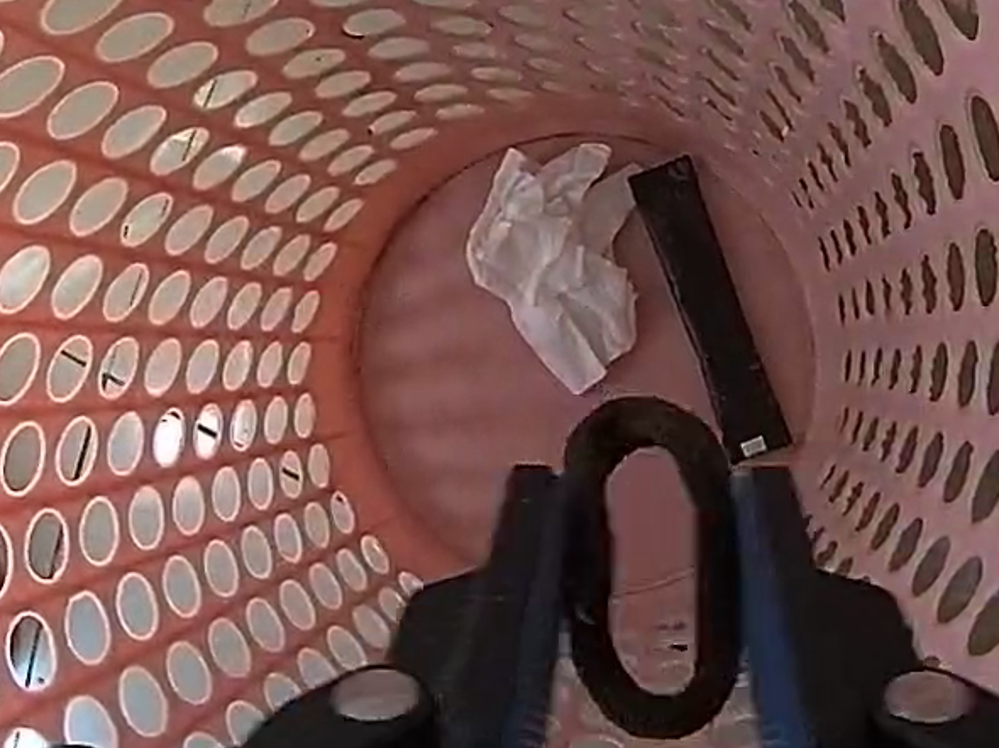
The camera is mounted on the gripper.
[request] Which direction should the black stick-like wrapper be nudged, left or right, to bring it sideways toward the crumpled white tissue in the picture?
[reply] Left.
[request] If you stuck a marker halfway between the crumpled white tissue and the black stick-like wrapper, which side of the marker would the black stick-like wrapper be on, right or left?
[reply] Right.
